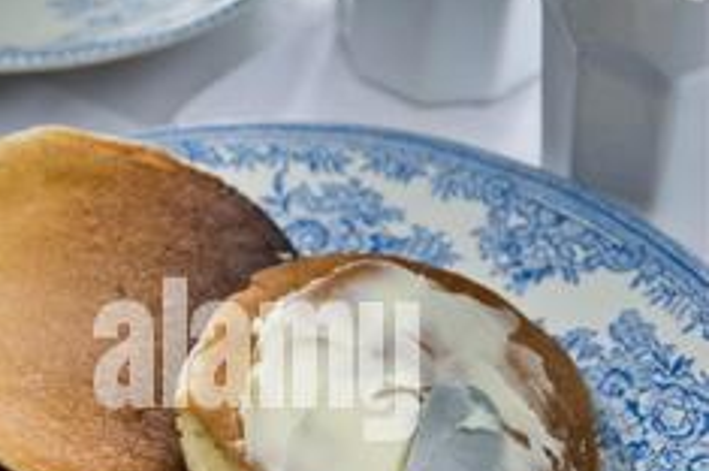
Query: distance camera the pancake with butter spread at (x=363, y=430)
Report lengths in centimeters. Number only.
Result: 75
